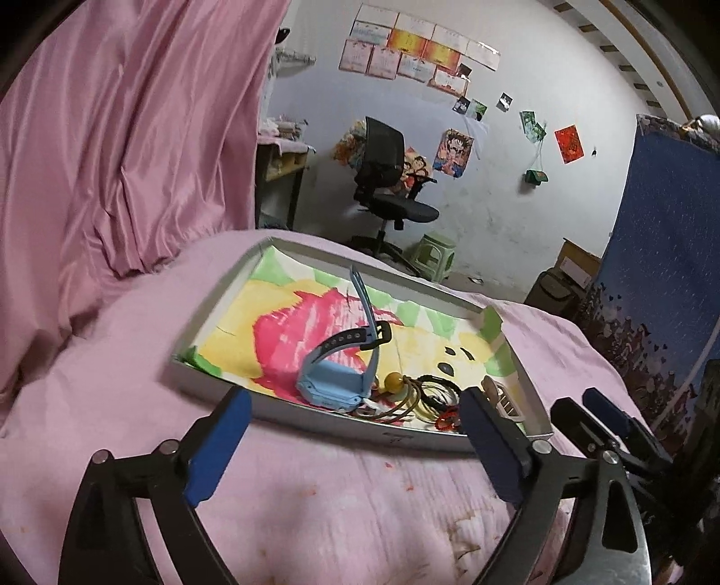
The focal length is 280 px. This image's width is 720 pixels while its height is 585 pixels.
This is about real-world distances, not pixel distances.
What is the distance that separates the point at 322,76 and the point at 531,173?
5.867ft

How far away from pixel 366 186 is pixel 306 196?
0.57m

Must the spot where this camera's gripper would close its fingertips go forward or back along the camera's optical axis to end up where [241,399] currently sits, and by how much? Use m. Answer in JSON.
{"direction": "back", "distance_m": 0.033}

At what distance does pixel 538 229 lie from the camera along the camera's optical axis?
2045 mm

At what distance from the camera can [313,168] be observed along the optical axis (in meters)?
1.79

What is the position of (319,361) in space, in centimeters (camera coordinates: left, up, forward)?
(2.7, -3.4, 19.8)

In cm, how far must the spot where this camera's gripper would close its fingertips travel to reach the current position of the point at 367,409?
8.5

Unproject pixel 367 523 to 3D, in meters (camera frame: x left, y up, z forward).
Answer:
(-0.007, -0.131, 0.137)

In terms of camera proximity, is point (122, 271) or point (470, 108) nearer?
point (122, 271)

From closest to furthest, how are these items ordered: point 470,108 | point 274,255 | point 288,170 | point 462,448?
1. point 462,448
2. point 274,255
3. point 288,170
4. point 470,108

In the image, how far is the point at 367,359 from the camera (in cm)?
27.1

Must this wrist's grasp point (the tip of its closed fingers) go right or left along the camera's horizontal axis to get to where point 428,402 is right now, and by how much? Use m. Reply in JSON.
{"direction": "right", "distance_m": 0.065}

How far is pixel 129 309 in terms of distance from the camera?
0.688 feet

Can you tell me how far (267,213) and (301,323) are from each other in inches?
75.39

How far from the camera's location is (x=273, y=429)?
175 millimetres

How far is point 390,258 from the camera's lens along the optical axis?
1910mm

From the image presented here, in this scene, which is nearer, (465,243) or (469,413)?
(469,413)

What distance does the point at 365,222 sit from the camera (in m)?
2.03

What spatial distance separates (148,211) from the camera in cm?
49.7

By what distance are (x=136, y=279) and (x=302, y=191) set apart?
1.68 meters

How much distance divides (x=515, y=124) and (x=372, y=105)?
3.824 feet

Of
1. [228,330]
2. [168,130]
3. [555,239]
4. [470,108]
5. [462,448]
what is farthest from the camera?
[555,239]

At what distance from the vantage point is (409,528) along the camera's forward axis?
0.14 metres

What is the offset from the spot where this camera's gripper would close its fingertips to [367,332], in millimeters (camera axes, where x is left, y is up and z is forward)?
(-8, 22, 57)

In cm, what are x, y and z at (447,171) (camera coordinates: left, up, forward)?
(-69.7, 108.3, 182.2)

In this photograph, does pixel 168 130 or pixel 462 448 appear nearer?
pixel 462 448

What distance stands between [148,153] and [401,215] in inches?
52.50
